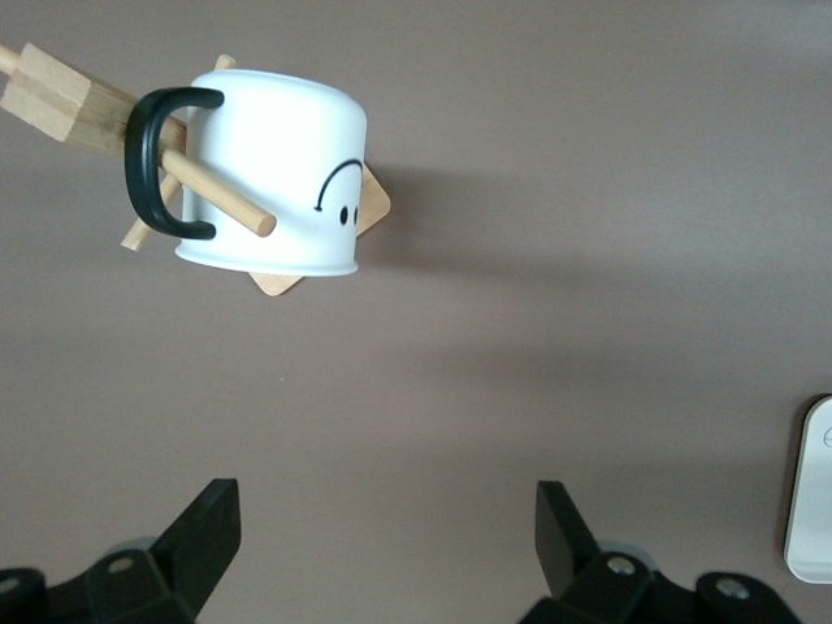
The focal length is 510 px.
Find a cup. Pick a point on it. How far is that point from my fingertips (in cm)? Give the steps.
Where the fingertips would meet: at (388, 508), depth ≈ 16.4 cm
Cup: at (278, 137), depth ≈ 22.2 cm
Ahead = object depth - fingertip depth = 22.2 - 16.4 = 5.8 cm
Right of the fingertips ≈ -5.2 cm
Down from the fingertips ≈ -14.2 cm
Straight-line distance = sqrt(ahead^2 + right^2 + down^2) = sqrt(5.8^2 + (-5.2)^2 + (-14.2)^2) = 16.2 cm
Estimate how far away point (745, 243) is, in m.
0.523
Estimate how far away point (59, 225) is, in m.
0.516
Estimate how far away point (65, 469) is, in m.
0.555
